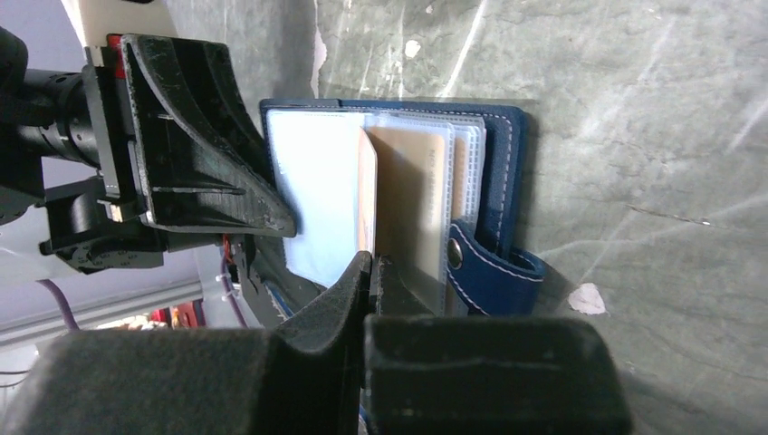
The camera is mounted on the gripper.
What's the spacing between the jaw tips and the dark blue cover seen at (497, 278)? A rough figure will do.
approximately 2 in

